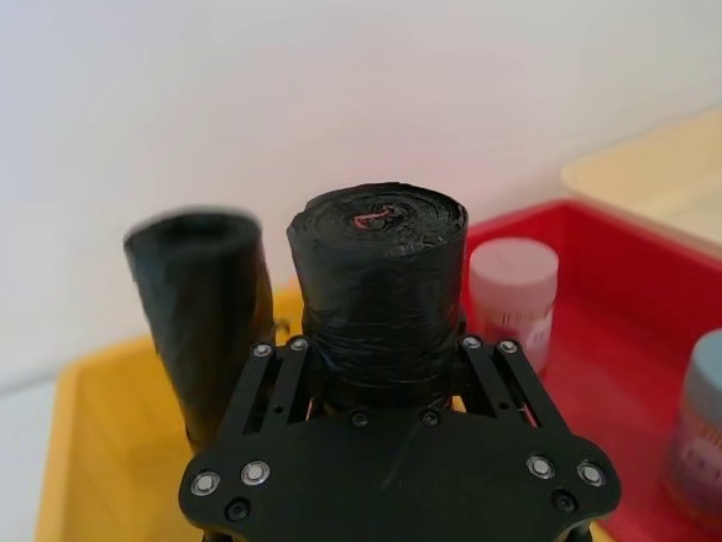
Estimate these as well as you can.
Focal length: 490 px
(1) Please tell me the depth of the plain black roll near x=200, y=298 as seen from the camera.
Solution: From the lens, the plain black roll near x=200, y=298 is about 6.5 in away.
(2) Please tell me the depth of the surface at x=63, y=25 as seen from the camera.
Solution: From the lens, the surface at x=63, y=25 is about 10.4 in away.
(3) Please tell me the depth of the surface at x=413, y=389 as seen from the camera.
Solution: From the lens, the surface at x=413, y=389 is about 5.6 in away.
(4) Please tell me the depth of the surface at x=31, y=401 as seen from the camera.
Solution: From the lens, the surface at x=31, y=401 is about 13.5 in away.
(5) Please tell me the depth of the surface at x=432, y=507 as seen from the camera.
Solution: From the lens, the surface at x=432, y=507 is about 4.0 in away.
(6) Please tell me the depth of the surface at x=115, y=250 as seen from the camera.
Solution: From the lens, the surface at x=115, y=250 is about 13.2 in away.
